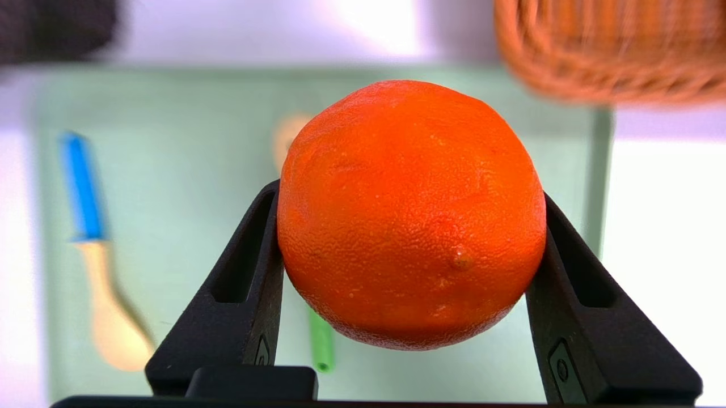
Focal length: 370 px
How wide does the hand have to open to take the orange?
I'd estimate 6.0 centimeters.
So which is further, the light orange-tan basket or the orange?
the light orange-tan basket
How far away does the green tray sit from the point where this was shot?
It's 25.5 centimeters away.
